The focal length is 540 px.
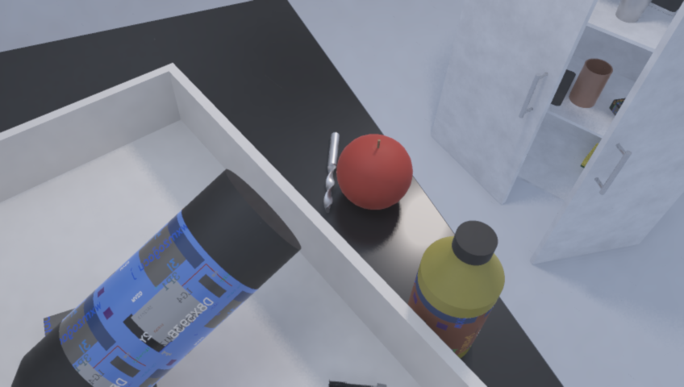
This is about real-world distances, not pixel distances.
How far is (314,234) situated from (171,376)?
0.169m

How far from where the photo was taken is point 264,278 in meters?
0.363

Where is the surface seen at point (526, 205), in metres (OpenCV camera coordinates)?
(0.496, 0.034, 1.459)

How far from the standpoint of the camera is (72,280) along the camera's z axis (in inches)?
19.90

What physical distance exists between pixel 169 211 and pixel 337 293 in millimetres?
196

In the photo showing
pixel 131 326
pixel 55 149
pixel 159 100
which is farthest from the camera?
pixel 159 100

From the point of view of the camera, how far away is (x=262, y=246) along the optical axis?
344 millimetres

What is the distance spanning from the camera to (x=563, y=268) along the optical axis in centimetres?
134.0

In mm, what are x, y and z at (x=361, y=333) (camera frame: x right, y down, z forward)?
(18, 126, 486)

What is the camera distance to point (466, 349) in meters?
0.468

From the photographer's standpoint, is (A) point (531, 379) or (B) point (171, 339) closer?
(B) point (171, 339)

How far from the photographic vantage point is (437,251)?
1.339 ft

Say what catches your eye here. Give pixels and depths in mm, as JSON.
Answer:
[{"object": "bottle", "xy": [459, 285], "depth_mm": 391}]

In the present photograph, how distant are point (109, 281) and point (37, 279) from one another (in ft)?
0.646

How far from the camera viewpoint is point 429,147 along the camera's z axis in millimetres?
1581

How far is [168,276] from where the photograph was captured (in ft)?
1.114

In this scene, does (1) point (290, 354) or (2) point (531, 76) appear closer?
(1) point (290, 354)

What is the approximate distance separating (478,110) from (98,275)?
1082 millimetres
